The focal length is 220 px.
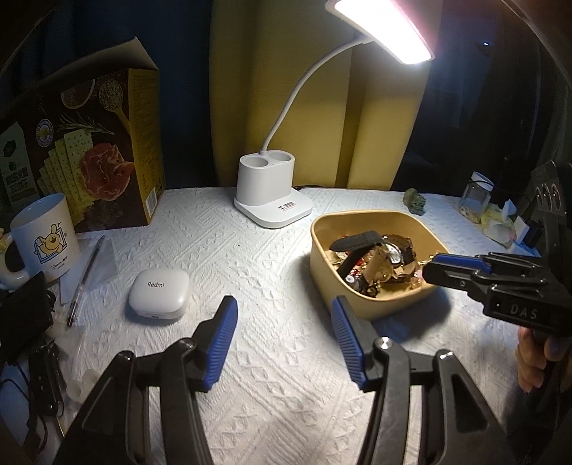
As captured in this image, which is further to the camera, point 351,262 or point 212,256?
point 212,256

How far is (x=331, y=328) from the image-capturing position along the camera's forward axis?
19.0 centimetres

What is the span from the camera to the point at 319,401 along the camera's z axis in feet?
0.451

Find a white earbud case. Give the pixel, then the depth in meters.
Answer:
(159,293), 0.167 meters

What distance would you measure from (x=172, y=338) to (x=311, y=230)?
0.161 metres

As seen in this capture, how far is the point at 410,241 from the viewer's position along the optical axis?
9.31 inches

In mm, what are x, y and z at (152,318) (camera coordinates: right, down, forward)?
(-122, 69, 170)

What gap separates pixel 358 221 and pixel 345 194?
0.165m

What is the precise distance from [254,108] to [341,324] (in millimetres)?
307

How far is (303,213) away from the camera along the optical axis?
1.031ft

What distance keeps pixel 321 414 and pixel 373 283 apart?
13.9 cm

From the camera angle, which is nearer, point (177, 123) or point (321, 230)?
point (321, 230)

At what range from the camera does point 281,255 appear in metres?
0.255

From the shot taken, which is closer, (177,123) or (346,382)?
(346,382)

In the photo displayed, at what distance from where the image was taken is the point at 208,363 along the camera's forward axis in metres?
0.067

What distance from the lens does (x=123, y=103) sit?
0.154 meters

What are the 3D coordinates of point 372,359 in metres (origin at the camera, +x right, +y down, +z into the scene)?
(0.032, 0.042, 0.067)

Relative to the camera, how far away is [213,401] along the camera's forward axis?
127 millimetres
